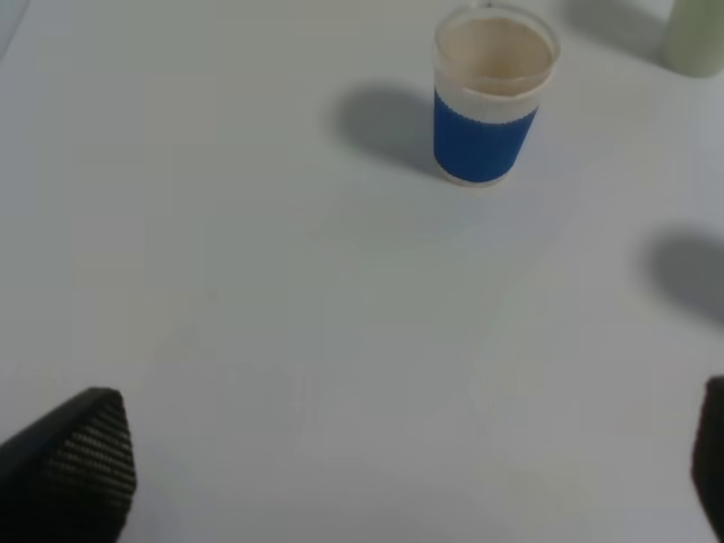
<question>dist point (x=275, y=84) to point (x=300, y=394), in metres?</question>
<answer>0.234</answer>
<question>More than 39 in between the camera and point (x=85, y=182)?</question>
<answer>No.</answer>
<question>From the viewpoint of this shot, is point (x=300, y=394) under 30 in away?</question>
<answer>Yes.</answer>
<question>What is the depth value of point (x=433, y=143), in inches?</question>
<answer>16.5</answer>
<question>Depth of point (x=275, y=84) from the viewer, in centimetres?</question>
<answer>47.3</answer>
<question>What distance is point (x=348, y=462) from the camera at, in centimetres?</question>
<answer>31.9</answer>
